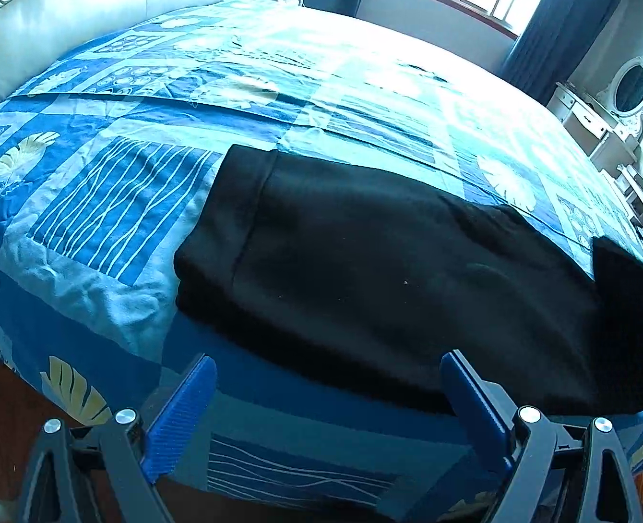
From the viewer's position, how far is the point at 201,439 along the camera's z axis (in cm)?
17.3

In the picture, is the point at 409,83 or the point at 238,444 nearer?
the point at 238,444

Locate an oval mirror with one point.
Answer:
(617, 103)

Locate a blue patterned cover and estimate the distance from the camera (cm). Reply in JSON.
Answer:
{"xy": [184, 122], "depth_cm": 30.1}

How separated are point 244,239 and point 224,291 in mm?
40

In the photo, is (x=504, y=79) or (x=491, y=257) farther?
(x=504, y=79)

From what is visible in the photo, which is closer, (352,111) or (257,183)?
(257,183)

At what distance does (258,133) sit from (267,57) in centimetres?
31.3

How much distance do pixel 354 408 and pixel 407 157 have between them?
0.29 metres

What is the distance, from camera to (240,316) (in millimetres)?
161

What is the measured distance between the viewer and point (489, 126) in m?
0.54

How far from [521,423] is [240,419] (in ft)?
0.54

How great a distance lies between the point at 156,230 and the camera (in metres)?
0.21

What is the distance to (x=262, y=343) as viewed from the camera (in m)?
0.16

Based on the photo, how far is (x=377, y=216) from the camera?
0.703 feet

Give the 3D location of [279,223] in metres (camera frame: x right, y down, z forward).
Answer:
(-0.028, -0.026, 0.195)

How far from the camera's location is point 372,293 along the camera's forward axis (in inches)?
7.19

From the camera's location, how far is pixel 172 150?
259 millimetres

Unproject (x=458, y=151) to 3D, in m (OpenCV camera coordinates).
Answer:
(0.207, -0.170, 0.394)
